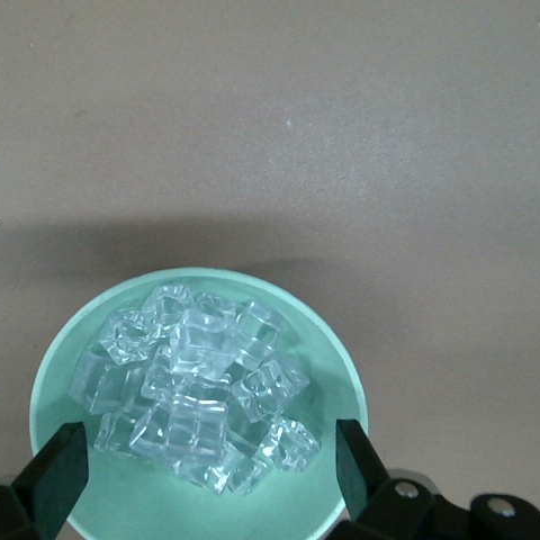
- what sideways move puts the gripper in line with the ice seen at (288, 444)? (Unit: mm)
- 34 mm right
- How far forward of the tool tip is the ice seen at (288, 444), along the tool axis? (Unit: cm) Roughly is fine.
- 4 cm
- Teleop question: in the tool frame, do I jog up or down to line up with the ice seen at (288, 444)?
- down
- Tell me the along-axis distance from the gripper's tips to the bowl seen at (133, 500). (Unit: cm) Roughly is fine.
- 3 cm
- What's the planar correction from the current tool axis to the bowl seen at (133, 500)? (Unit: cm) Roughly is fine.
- 4 cm left, 5 cm down
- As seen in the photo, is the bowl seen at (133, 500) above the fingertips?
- no
